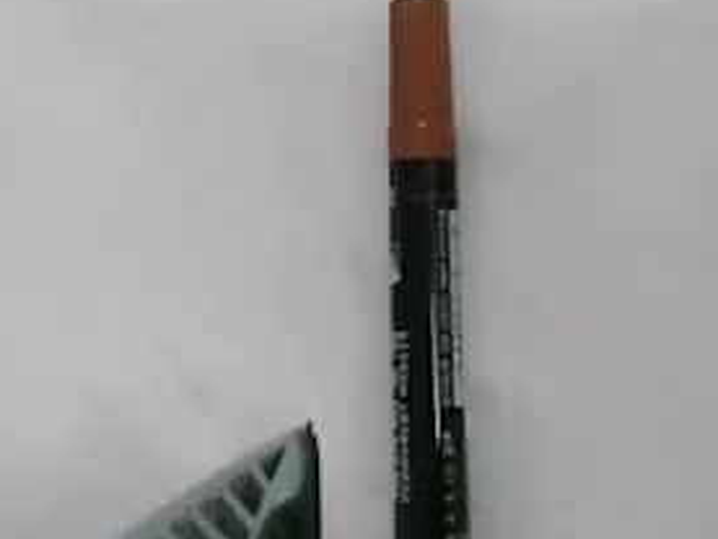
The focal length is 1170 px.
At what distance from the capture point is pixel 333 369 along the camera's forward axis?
187 mm

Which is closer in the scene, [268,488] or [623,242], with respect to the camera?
[268,488]

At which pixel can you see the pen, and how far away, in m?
(428, 410), 0.173 m

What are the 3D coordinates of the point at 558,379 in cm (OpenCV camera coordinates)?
(3.1, 1.7, 17.9)

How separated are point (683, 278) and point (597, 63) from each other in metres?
0.037

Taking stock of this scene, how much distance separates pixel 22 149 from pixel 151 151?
24 mm

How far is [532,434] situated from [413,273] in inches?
1.21

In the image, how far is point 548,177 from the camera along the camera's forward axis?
0.602ft

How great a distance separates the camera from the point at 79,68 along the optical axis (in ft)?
0.670

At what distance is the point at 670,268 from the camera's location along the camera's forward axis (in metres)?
0.178

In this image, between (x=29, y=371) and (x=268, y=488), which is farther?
(x=29, y=371)

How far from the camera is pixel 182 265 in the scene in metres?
0.195

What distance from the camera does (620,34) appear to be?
0.184 m

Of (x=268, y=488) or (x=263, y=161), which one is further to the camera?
(x=263, y=161)

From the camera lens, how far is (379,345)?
0.610 ft

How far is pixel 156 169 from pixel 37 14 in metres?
0.037

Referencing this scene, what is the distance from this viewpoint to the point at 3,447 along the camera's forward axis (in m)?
0.198

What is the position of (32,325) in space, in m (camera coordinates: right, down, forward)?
(-0.055, 0.009, 0.200)
